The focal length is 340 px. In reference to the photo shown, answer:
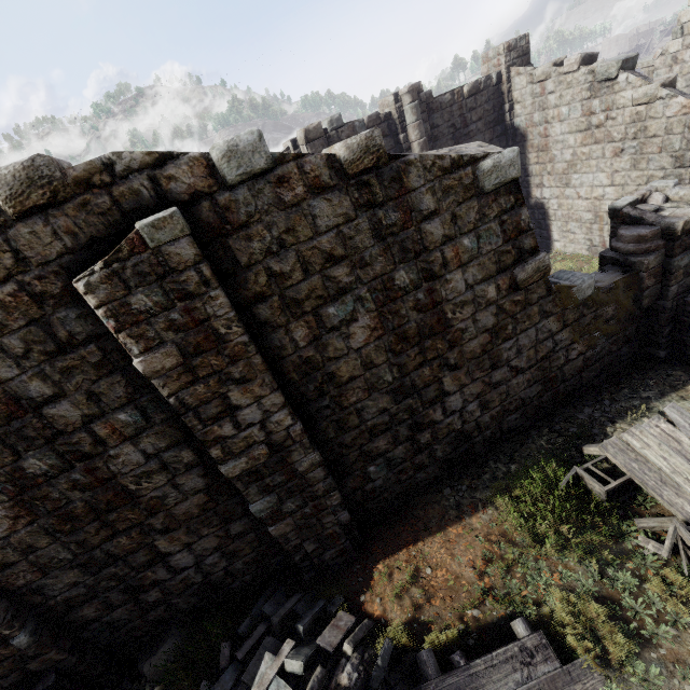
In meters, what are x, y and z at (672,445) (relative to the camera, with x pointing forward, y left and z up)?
(5.64, -5.35, -1.65)

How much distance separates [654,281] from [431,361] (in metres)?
5.35

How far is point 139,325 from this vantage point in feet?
13.1

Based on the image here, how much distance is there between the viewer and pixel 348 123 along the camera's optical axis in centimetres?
1289

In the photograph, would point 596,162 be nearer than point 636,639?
No

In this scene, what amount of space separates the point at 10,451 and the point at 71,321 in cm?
194

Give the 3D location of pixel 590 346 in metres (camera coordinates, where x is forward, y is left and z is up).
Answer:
(7.62, -5.42, -0.04)

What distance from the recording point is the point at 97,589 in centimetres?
569

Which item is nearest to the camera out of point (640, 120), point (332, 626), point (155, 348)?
point (155, 348)

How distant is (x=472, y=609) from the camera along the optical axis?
212 inches

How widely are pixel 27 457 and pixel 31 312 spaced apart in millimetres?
2009

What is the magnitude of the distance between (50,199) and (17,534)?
4635 millimetres

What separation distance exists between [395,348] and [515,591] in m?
4.23

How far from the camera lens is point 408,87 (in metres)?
12.6

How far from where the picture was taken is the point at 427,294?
18.7ft

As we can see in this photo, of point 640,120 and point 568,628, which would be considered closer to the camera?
point 568,628

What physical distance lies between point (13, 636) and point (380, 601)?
5.59 meters

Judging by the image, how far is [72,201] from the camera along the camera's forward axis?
369 centimetres

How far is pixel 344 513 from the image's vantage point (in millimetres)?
6391

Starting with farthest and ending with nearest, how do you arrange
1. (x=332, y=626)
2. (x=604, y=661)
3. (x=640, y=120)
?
(x=640, y=120)
(x=332, y=626)
(x=604, y=661)

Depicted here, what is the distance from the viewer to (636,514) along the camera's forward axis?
5.67 m

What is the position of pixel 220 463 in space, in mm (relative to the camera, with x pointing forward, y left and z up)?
(5062, 1827, -1732)

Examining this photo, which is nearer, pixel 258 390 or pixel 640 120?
pixel 258 390
